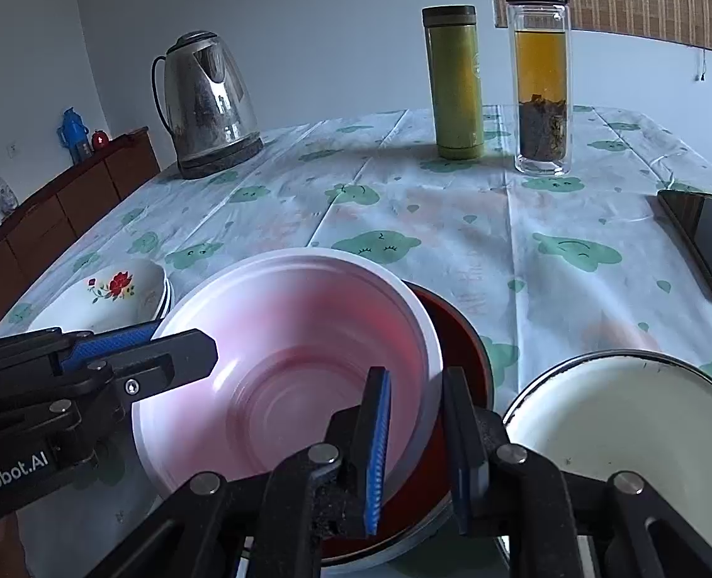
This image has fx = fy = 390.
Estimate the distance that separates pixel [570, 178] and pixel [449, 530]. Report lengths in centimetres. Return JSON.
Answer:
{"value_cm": 34.8}
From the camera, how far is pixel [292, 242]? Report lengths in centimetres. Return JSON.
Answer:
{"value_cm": 33.9}
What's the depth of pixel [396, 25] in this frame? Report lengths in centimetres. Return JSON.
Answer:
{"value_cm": 139.4}
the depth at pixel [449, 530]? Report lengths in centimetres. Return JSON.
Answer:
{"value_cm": 13.1}
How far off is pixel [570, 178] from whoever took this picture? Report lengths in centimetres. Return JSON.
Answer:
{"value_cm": 33.9}
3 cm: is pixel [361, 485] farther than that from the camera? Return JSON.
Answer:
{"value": true}
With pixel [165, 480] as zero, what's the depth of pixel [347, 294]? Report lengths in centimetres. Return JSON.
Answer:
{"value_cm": 5.1}
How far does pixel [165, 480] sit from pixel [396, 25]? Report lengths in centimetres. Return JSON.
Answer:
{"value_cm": 177.8}
